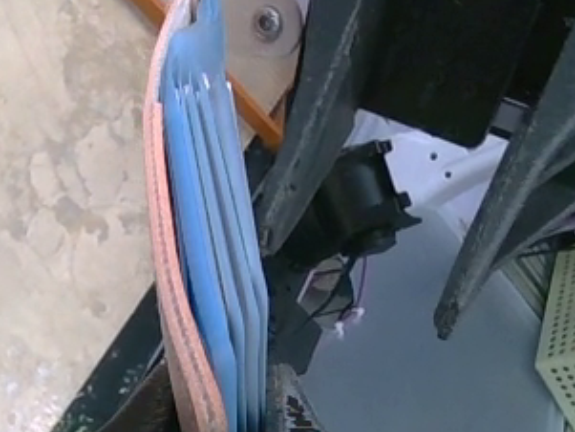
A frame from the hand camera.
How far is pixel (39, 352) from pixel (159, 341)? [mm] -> It's about 110 mm.
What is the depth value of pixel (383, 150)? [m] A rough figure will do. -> Somewhere near 0.62 m.
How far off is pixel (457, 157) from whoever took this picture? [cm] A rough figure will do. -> Roughly 59 cm.
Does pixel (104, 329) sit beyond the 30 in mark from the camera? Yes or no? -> no
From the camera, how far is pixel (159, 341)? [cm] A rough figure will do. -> The camera is 58 cm from pixel (159, 341).
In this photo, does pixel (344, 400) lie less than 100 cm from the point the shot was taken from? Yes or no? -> yes
